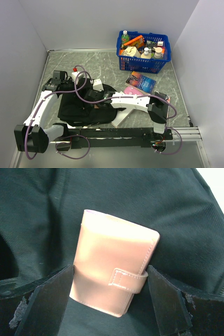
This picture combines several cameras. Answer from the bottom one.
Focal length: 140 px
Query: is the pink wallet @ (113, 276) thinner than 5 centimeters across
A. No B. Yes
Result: A.
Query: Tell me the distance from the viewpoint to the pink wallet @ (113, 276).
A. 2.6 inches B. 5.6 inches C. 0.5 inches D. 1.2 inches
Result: B.
